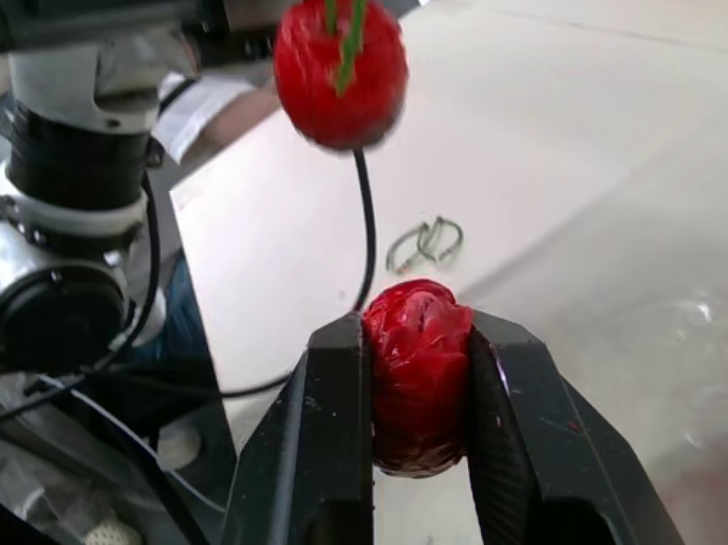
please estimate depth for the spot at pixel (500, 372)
73 mm or so.
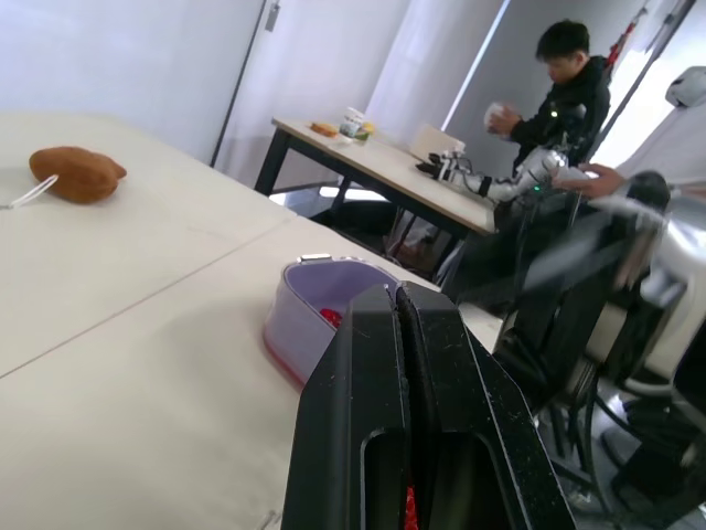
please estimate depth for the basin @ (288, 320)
339 mm or so.
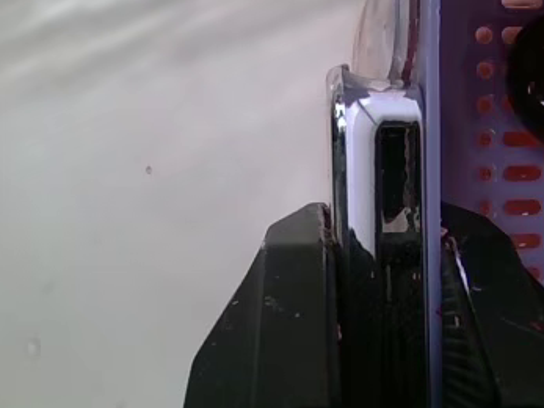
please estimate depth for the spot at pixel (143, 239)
155 mm or so.
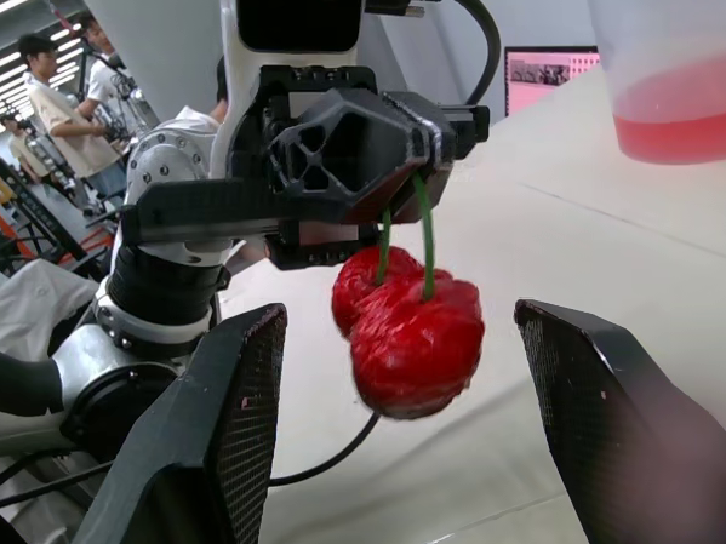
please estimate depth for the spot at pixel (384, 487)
293 mm or so.
